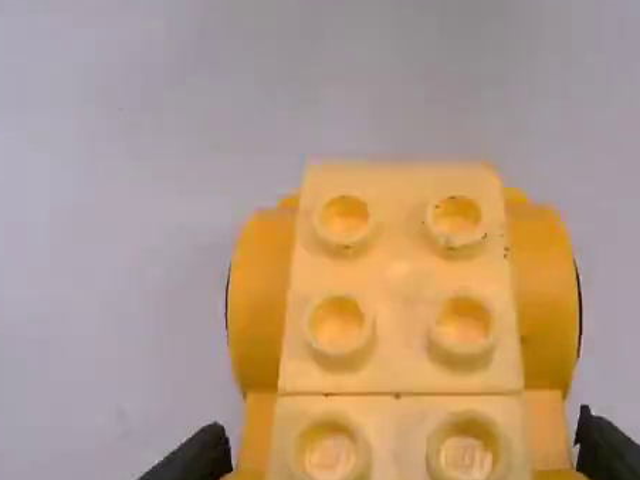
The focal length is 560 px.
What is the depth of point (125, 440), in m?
0.118
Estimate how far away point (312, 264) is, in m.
0.081
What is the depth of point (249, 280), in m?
0.089
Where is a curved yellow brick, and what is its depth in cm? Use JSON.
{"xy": [258, 273], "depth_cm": 9.0}
